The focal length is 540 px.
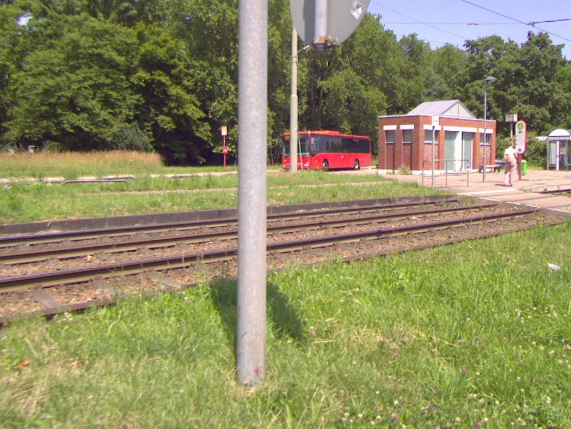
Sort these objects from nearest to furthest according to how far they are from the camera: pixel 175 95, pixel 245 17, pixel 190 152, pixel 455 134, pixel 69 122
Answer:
pixel 245 17, pixel 455 134, pixel 69 122, pixel 175 95, pixel 190 152

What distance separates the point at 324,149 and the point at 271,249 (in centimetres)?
3414

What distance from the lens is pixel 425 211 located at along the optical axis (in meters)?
13.1

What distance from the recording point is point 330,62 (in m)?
73.4

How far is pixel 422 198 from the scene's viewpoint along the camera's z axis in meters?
16.6

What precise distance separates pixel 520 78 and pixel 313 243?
60.4 m

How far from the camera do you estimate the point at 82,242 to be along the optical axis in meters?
7.86

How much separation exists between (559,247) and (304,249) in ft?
11.3

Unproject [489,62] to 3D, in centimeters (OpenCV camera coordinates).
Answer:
(2508, -1786, 6462)

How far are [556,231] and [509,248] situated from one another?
1.71 m

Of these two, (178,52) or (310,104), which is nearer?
(178,52)

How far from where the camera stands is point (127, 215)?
1062 centimetres

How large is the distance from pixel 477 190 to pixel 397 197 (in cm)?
428

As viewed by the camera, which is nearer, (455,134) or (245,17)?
(245,17)

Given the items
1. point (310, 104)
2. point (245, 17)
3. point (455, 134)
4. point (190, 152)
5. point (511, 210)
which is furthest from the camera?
point (310, 104)

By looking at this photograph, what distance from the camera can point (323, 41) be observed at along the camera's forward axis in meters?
2.47

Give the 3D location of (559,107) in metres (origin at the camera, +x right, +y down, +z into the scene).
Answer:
(33.82, -12.65, 65.42)

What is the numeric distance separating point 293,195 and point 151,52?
3475cm

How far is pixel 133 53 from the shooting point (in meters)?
44.3

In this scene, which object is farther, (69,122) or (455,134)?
(69,122)

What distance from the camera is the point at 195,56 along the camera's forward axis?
47.3 m

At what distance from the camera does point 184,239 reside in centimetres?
888

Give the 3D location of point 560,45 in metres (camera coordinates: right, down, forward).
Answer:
(31.72, -18.60, 60.37)
